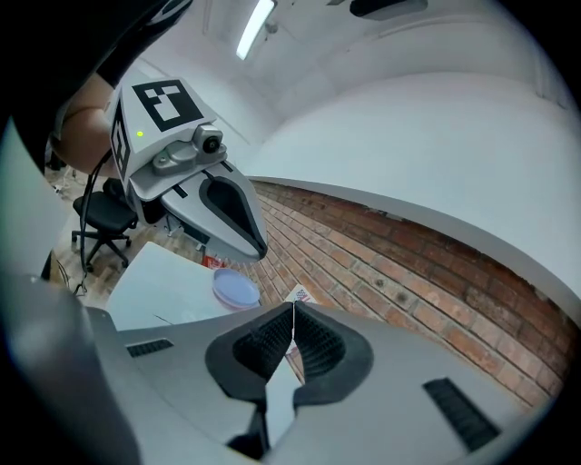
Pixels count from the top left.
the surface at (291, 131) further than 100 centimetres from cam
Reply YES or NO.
YES

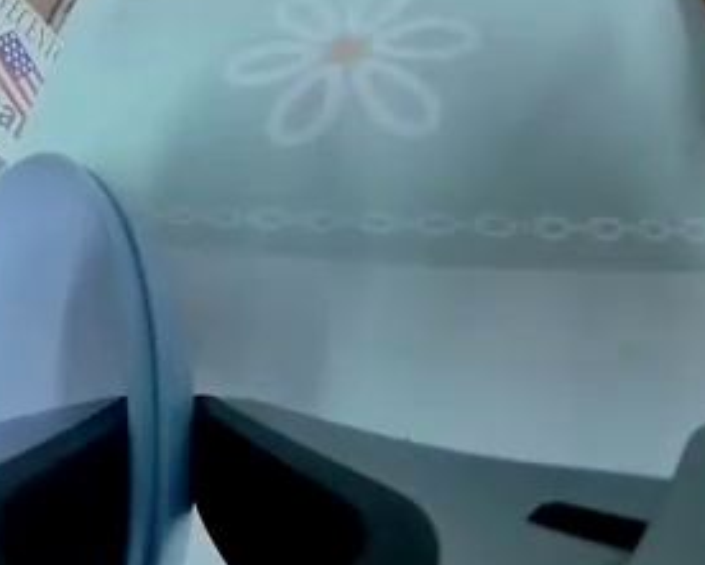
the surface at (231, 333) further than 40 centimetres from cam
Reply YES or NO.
NO

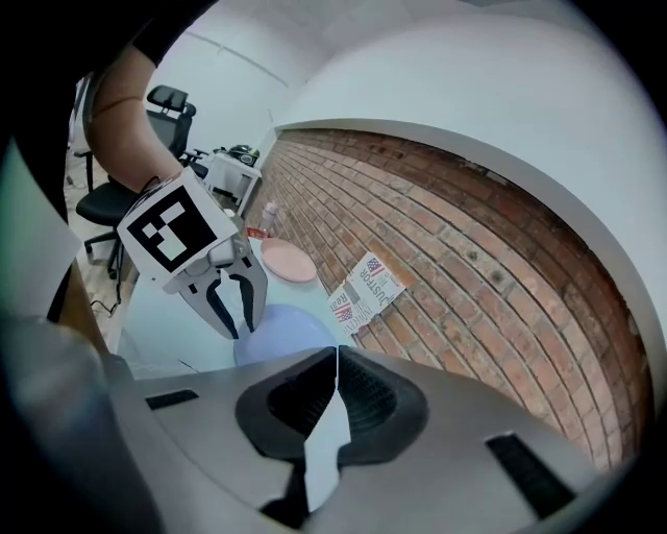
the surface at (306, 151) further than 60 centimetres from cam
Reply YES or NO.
YES

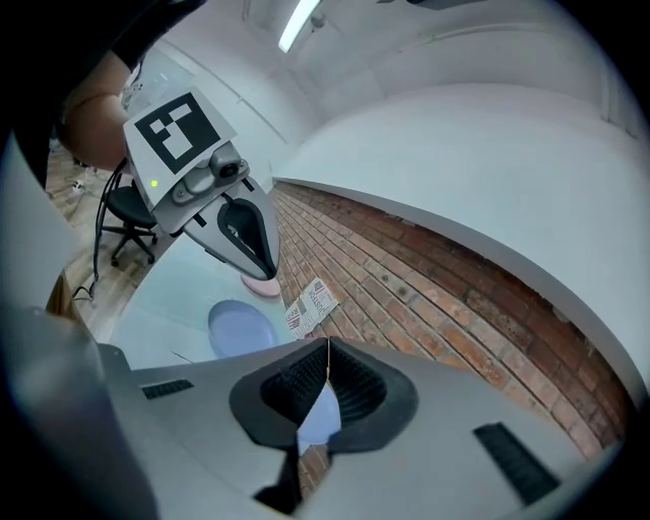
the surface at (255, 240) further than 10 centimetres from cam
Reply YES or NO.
YES

